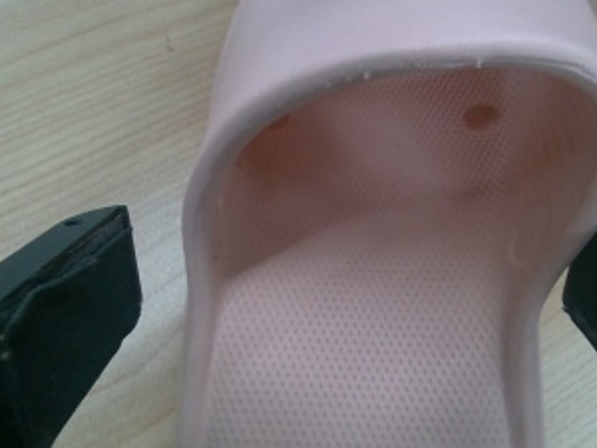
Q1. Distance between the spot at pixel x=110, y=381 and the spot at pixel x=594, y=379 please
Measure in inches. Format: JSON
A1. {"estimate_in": 6}

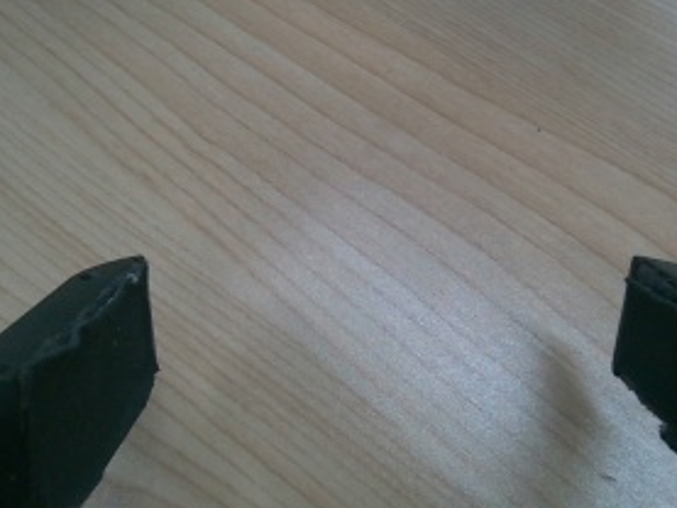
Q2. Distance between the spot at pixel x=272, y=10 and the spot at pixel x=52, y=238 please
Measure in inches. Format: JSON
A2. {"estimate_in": 4}

